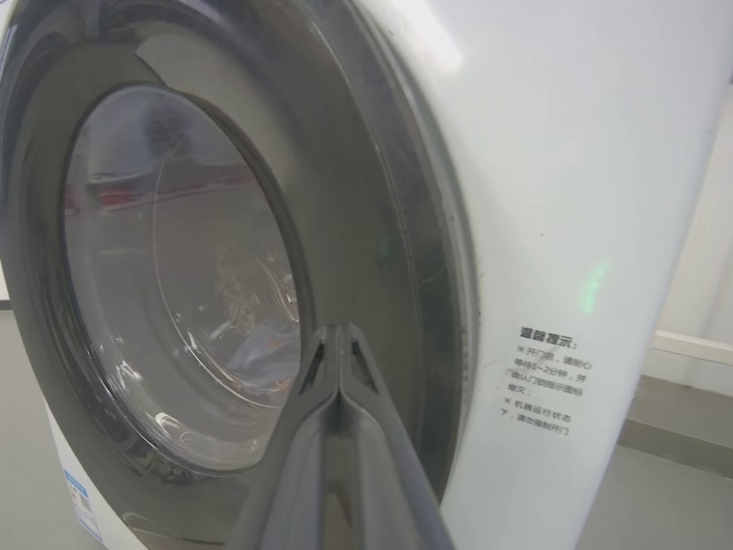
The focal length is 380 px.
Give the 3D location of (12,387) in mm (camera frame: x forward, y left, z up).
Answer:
(822, 881, -283)

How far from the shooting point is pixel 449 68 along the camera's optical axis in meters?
0.158

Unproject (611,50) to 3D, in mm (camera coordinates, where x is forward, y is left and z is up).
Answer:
(134, -84, 77)

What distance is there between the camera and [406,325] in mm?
150

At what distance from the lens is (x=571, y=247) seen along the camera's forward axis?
0.155 metres

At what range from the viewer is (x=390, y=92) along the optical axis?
0.141 metres

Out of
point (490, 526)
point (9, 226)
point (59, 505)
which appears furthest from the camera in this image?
point (59, 505)

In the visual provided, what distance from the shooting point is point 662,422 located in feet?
2.690

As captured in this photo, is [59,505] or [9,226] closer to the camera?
[9,226]

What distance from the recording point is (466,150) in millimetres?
165

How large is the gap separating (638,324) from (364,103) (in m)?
0.134

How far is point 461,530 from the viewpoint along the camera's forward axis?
0.206 m

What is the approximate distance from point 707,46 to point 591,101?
1.35 inches

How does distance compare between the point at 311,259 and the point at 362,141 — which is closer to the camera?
the point at 362,141

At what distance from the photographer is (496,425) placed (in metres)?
0.185

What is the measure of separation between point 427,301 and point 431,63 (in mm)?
101

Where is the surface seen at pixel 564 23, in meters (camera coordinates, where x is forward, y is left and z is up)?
(0.136, -0.070, 0.089)

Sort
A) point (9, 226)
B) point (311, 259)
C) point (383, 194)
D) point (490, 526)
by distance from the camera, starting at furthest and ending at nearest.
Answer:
point (9, 226) → point (490, 526) → point (311, 259) → point (383, 194)

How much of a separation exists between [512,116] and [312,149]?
3.15 inches

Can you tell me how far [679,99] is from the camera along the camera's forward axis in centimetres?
13.1

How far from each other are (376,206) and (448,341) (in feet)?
0.191

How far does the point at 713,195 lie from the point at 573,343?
34.23 inches

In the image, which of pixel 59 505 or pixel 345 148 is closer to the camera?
pixel 345 148
